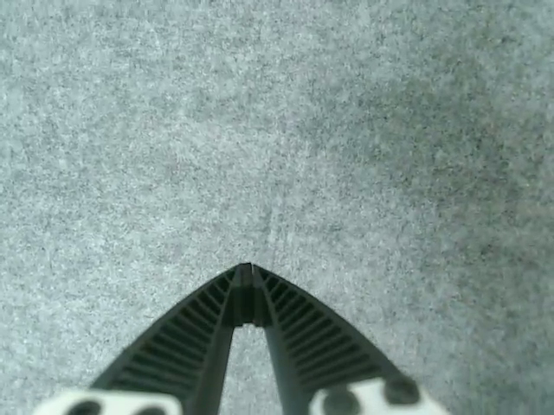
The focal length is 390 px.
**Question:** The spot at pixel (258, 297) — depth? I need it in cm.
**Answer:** 12.0

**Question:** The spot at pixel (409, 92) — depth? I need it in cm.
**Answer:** 23.4

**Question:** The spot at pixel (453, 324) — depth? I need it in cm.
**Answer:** 24.5

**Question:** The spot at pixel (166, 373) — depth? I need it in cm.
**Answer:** 8.3

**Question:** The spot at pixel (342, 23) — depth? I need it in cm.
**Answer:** 23.3

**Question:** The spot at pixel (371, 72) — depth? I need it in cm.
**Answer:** 23.4

